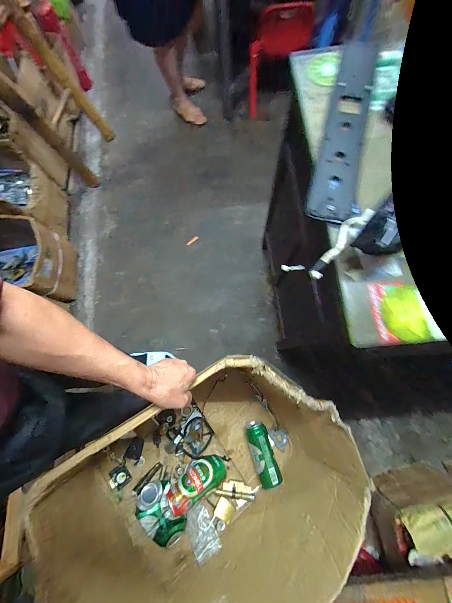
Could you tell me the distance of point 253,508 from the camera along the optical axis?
2.114ft

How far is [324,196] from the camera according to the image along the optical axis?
0.406 metres

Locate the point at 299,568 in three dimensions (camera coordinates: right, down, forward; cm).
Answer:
(14.0, 51.0, 44.9)

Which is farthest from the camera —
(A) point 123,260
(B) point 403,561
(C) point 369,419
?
(A) point 123,260

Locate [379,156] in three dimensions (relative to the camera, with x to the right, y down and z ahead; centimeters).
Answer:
(28.0, -26.5, 43.0)

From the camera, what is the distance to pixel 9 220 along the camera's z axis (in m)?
1.050

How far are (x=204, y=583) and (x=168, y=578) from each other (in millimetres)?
104

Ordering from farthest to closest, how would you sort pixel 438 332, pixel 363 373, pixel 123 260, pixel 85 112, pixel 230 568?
pixel 85 112 > pixel 123 260 > pixel 363 373 > pixel 230 568 > pixel 438 332

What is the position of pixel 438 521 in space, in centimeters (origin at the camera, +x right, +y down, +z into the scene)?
(66.9, 69.4, 74.0)

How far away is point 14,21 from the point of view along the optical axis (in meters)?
1.213

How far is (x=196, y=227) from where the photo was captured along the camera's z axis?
4.579 ft

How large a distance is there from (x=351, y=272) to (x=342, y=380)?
1003mm

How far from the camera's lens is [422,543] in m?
0.697

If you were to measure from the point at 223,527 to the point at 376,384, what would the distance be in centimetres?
94.1

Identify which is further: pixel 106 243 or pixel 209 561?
pixel 106 243

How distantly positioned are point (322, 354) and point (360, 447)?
1.399ft

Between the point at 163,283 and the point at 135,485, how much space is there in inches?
34.50

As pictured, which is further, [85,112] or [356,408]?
[85,112]

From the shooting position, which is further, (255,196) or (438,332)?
(255,196)

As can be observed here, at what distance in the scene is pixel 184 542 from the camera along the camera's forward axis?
1.980 ft

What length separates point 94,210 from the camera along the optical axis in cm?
141.4

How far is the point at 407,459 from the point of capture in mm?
1006

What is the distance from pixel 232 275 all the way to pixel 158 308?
0.425 metres
